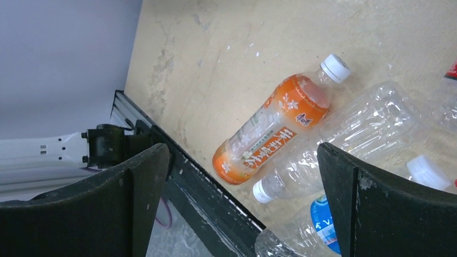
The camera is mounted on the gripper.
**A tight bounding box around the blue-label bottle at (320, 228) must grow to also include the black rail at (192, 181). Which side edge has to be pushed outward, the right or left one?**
left

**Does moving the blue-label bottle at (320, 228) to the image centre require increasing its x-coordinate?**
no

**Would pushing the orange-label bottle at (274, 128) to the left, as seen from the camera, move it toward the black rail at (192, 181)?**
yes

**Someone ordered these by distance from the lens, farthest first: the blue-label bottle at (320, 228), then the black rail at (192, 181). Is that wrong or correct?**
wrong

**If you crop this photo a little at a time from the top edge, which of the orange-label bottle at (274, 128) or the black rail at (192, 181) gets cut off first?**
the orange-label bottle

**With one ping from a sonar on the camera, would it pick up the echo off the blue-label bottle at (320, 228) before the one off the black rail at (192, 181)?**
yes

